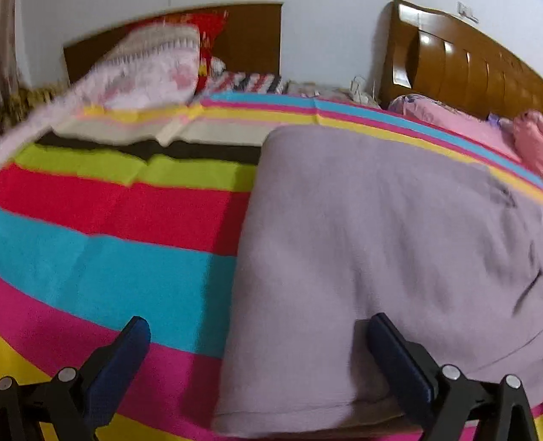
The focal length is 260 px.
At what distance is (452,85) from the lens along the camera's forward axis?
42.63 inches

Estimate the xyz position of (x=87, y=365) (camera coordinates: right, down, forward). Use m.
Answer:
(-0.063, 0.049, 0.063)

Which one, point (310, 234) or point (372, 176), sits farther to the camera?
point (372, 176)

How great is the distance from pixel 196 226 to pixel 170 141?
0.156 metres

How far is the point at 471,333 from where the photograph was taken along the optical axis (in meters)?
0.089

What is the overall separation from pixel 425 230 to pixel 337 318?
3.10 inches

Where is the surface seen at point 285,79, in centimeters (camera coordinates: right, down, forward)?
(8.8, -82.8, 138.2)

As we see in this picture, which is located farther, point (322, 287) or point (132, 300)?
point (132, 300)

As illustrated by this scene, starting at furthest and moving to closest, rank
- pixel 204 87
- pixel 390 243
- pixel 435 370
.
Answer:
pixel 204 87 → pixel 390 243 → pixel 435 370

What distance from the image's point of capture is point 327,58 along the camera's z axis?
4.188 ft

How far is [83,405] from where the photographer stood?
1.93 inches

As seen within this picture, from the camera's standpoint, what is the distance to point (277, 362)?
0.289 ft

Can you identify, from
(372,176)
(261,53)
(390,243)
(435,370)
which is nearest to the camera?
(435,370)

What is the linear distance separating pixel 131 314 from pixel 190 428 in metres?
0.073

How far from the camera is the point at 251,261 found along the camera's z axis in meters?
0.113

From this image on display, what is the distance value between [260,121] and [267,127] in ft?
0.070

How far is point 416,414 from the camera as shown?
0.057 m

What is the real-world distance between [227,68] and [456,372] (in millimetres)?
1589

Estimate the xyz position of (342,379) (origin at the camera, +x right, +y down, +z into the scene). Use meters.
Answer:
(0.028, 0.060, 0.085)

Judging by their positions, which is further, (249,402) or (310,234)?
(310,234)

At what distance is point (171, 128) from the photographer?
313 millimetres

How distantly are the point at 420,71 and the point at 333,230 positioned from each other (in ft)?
4.851

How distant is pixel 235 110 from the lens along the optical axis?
0.370 m
